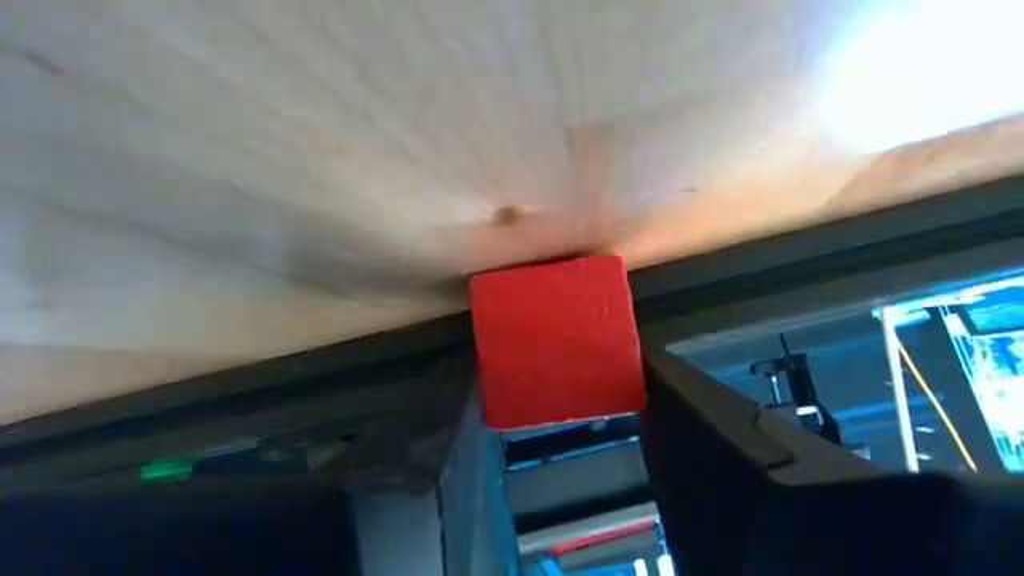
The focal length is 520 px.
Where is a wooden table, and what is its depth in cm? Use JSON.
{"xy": [320, 144], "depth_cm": 4.8}
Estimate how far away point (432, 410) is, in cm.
7.5
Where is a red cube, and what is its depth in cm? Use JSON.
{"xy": [556, 327], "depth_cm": 9.5}
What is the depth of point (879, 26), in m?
0.047
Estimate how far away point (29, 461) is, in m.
0.162
